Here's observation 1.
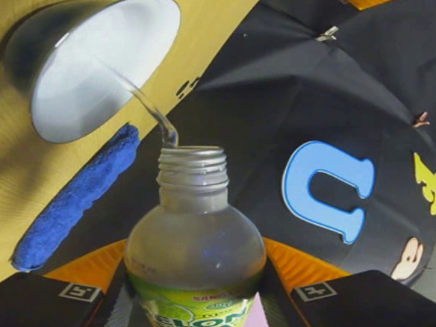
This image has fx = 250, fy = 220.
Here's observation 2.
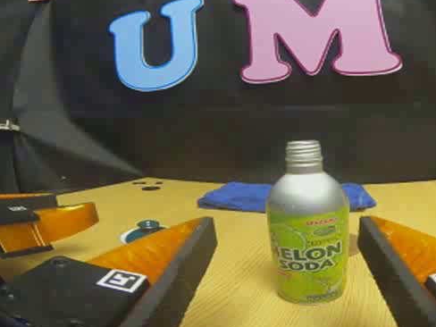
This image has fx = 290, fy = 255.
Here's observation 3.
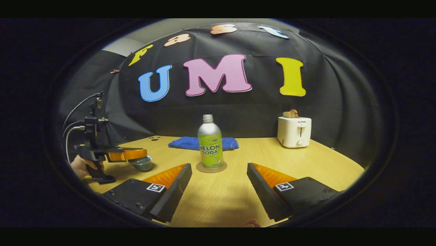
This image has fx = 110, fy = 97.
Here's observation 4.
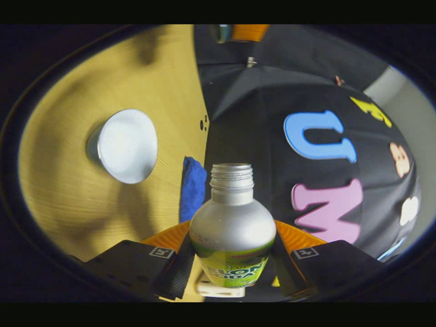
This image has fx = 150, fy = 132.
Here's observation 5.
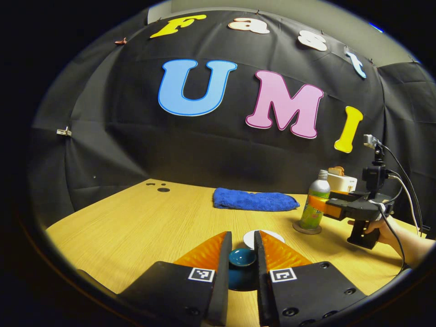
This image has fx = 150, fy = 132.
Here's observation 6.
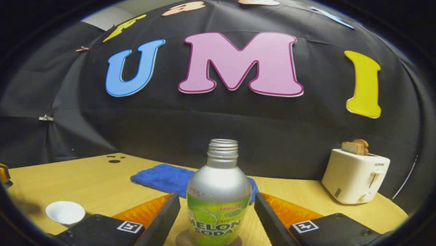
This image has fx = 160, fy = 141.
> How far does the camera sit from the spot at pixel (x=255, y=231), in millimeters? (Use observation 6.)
187 mm.
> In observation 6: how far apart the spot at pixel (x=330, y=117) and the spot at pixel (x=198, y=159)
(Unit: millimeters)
Best guess: 455 mm.
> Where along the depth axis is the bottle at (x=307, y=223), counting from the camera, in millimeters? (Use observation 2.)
Approximately 193 mm.
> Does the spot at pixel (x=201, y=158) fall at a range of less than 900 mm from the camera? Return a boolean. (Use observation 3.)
true
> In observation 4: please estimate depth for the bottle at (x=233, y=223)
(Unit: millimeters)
Depth: 86 mm.
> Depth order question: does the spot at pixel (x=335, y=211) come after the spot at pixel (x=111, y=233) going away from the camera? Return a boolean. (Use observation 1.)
true
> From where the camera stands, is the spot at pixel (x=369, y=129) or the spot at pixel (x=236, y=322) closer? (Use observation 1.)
It's the spot at pixel (x=236, y=322).
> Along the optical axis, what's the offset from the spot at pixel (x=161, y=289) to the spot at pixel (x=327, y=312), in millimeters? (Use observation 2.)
Estimated 134 mm.
